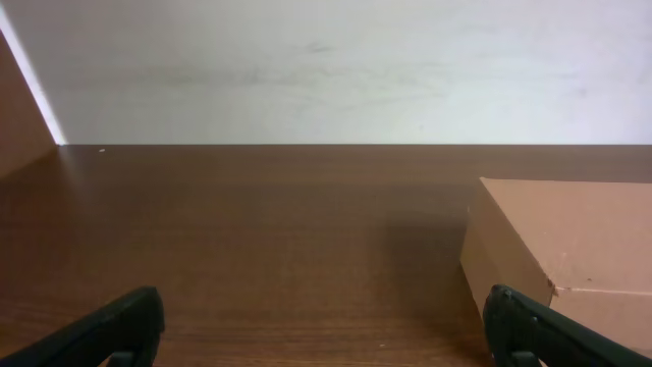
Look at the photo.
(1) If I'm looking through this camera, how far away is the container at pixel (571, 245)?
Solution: 212 mm
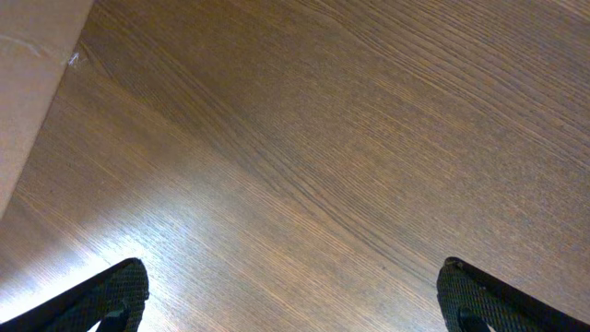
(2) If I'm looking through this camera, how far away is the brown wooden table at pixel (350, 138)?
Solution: 298 mm
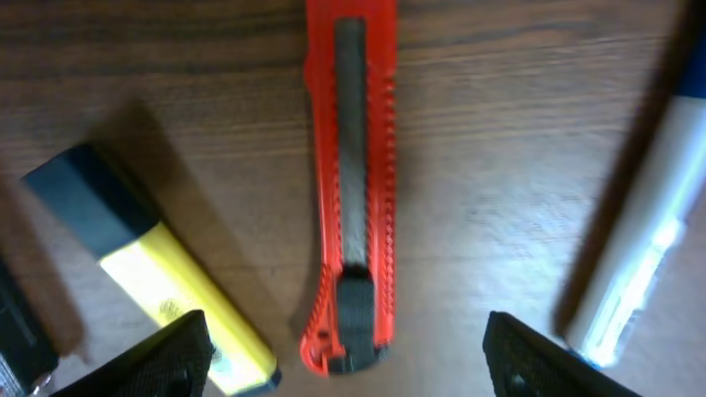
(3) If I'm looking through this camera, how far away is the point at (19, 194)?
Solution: 130 mm
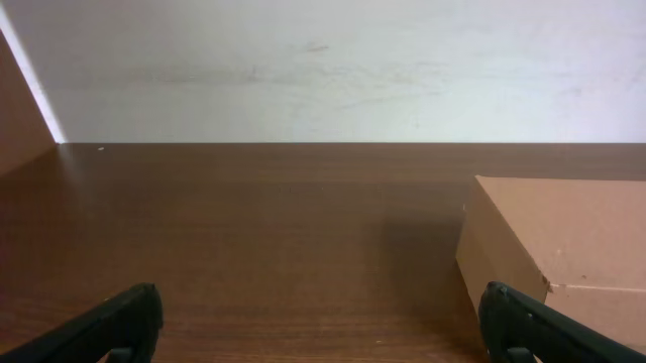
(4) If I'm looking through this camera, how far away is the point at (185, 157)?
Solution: 587 mm
